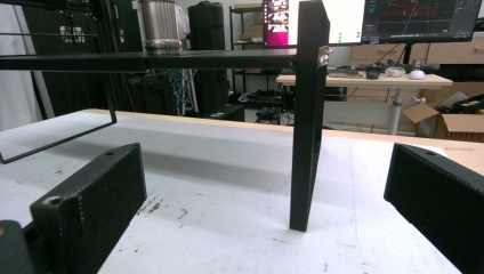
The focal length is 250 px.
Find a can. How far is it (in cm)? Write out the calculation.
Pixel: (160, 25)
Edges: (144, 28), (177, 24)
Apparent size = √((177 - 144)² + (28 - 24)²) = 33 px
Actual size ≈ 3.6 cm
Distance from the camera = focal length × actual size / apparent size = 250 × 3.6 / 33 = 27.3 cm
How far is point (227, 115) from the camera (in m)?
1.76
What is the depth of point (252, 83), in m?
3.42
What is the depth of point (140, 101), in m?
1.96
